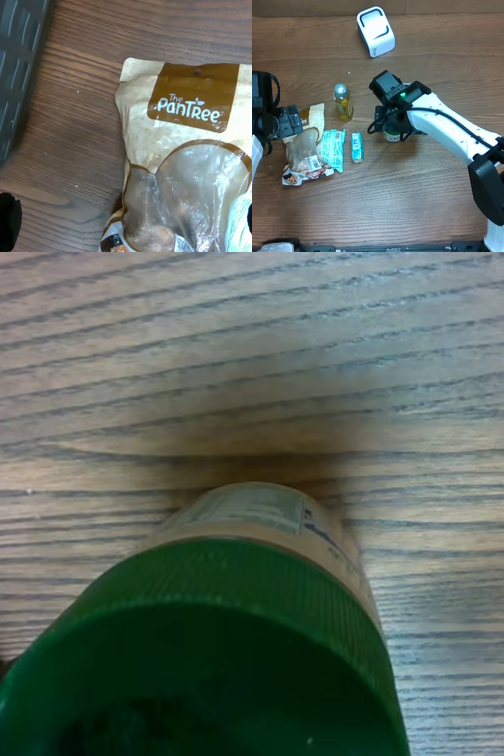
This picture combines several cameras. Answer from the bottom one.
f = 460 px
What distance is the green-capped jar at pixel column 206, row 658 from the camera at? Depth: 62 millimeters.
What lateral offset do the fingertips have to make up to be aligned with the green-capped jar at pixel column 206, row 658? Just about 14 millimeters left.
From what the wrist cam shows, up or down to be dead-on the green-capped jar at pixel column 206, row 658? I'd say up.
